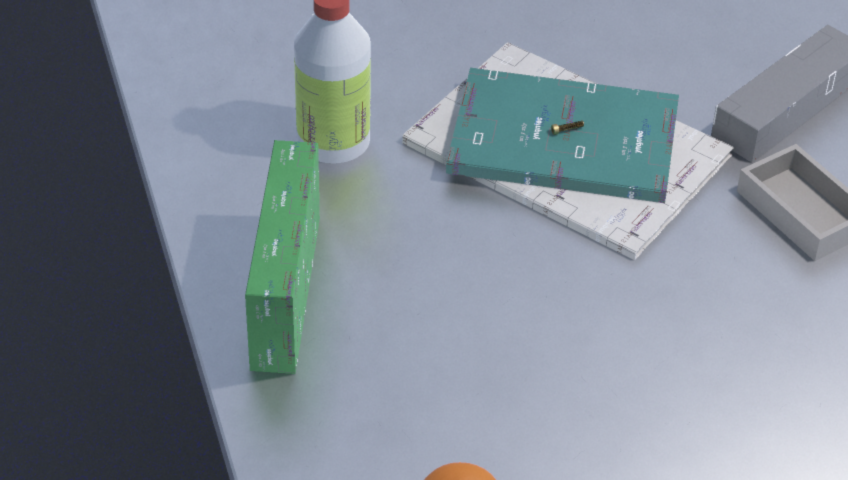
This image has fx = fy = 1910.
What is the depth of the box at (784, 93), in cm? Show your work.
Physical size ≈ 5.8 cm
Opposite edges: (766, 69), (805, 121)
Size in the image = √((805 − 766)² + (121 − 69)²) = 65 px
Depth = focal length × physical size / size in the image = 1910 × 5.8 / 65 = 170.4 cm
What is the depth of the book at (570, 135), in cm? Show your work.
Physical size ≈ 18.7 cm
Opposite edges: (457, 121), (671, 148)
Size in the image = √((671 − 457)² + (148 − 121)²) = 216 px
Depth = focal length × physical size / size in the image = 1910 × 18.7 / 216 = 165.4 cm
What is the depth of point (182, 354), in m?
2.529
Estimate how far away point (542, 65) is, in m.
1.751
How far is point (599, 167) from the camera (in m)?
1.633
